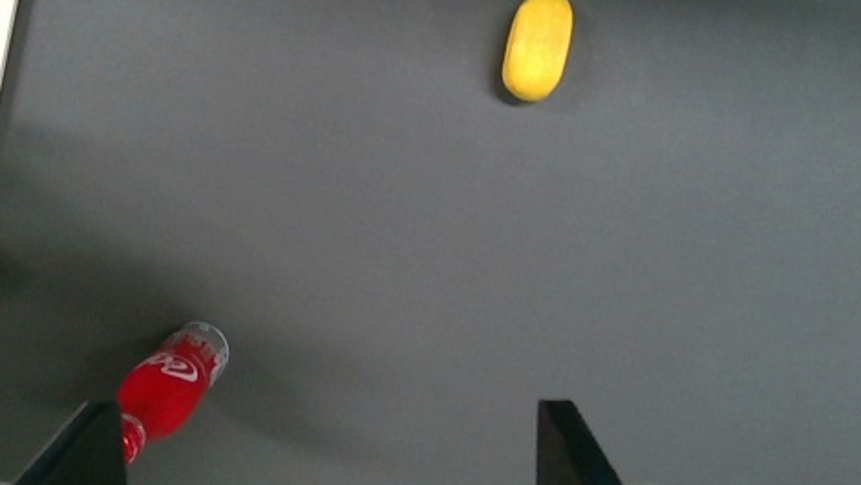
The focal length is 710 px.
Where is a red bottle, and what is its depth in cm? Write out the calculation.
Position in the image: (167, 388)
Opposite edges: (143, 361), (189, 415)
Size in pixels = sqrt((189 - 143)^2 + (415 - 361)^2) = 71 px
Actual size ≈ 5.1 cm
Depth = focal length * actual size / size in pixels = 710 * 5.1 / 71 = 51.0 cm
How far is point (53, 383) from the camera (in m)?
0.617
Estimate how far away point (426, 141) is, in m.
0.592
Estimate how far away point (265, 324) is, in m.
0.607
